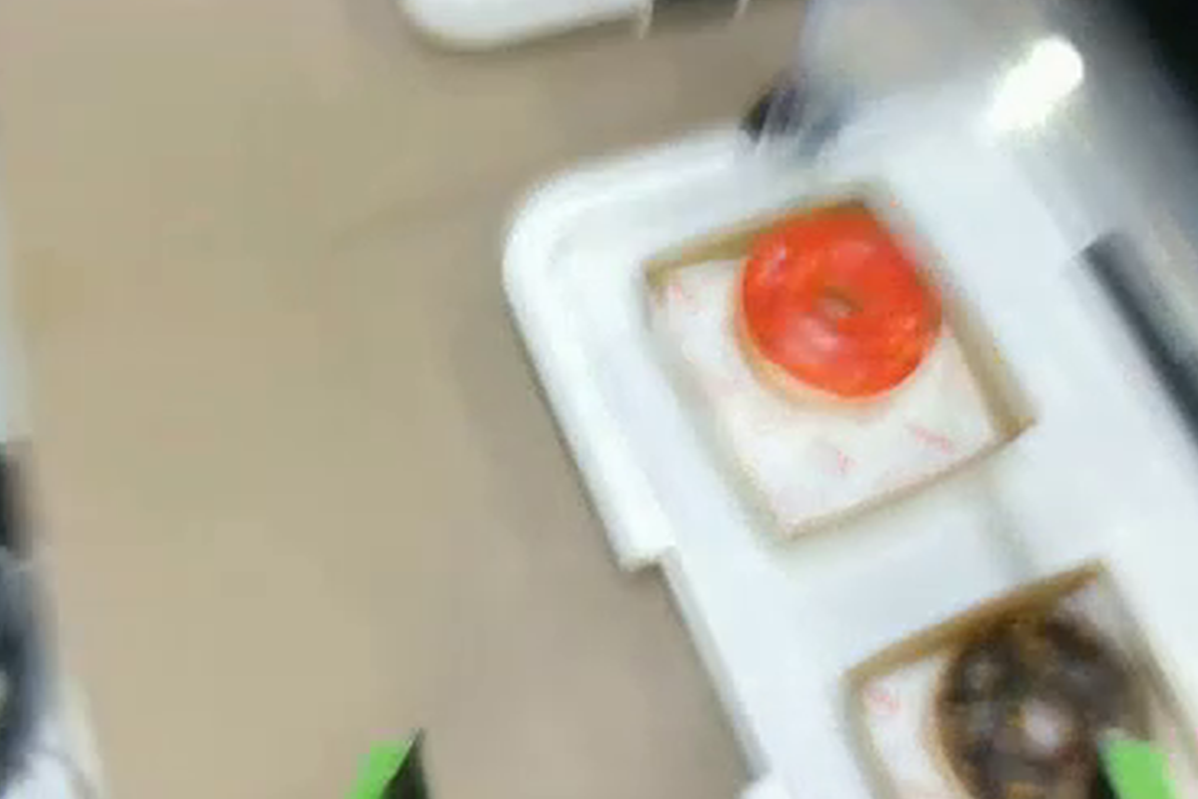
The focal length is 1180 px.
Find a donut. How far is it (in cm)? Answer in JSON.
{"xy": [839, 310], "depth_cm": 50.8}
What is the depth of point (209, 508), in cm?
47.0
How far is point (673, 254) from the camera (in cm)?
51.7
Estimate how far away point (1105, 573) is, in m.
0.476
